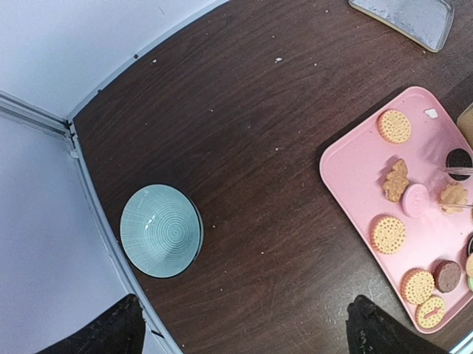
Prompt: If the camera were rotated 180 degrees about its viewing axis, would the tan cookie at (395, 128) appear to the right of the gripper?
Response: no

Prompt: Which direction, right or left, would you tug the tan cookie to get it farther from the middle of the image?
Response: right

